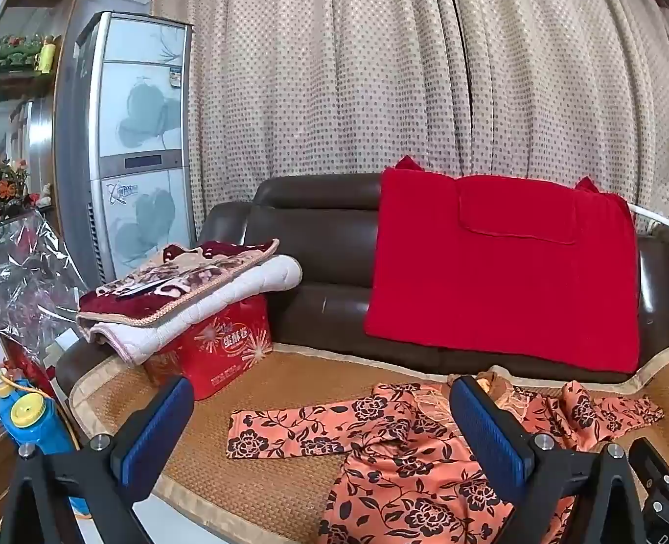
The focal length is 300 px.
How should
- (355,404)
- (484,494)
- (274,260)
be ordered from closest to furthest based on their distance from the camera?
1. (484,494)
2. (355,404)
3. (274,260)

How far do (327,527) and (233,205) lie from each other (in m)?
1.190

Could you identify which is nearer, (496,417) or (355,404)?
(496,417)

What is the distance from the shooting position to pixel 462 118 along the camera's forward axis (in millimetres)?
920

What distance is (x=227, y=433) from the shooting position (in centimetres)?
48.7

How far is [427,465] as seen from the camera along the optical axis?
40.3 cm

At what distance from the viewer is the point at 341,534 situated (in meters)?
0.312

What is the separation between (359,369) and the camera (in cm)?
71.6

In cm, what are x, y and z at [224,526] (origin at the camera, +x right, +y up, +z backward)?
(-17.8, -41.8, -34.1)

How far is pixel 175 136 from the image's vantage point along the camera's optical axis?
113.5cm

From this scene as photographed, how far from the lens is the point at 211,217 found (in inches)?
49.26

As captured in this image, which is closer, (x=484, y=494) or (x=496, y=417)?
(x=496, y=417)

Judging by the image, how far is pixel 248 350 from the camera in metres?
0.715

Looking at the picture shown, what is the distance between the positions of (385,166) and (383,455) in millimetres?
949

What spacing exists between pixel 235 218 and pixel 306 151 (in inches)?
15.48

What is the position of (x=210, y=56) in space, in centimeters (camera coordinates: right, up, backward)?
(-56.6, 103.8, -107.1)

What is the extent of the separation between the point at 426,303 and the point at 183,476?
696mm

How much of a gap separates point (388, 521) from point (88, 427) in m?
0.655

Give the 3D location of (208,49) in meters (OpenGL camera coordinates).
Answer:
(-0.582, 1.081, -1.058)

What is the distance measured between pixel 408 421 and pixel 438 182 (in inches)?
27.39

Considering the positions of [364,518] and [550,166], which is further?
[550,166]

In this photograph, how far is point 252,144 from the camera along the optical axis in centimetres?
119.3

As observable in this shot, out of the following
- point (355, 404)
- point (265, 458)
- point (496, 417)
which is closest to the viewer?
point (496, 417)
